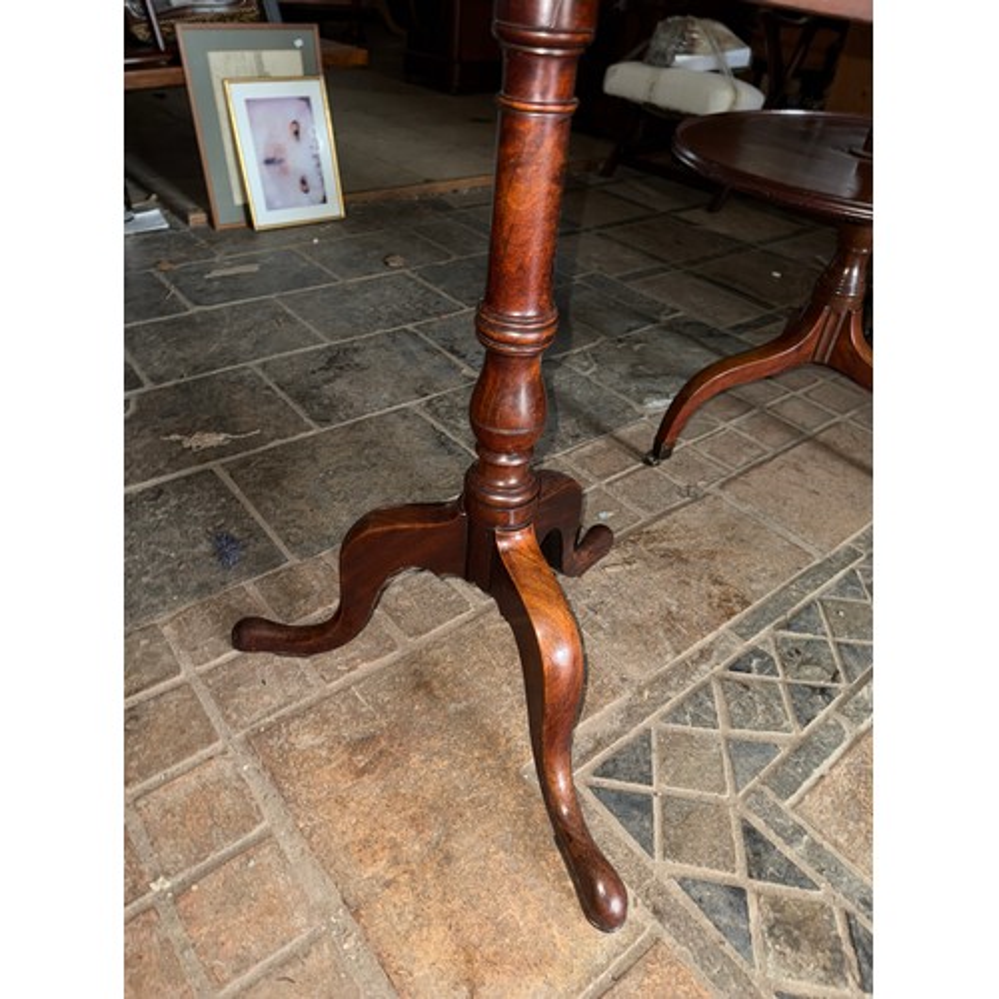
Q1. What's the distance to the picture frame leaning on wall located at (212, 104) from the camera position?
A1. Somewhere near 2.50 meters.

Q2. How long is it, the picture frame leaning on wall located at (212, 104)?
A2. It measures roughly 0.42 meters.

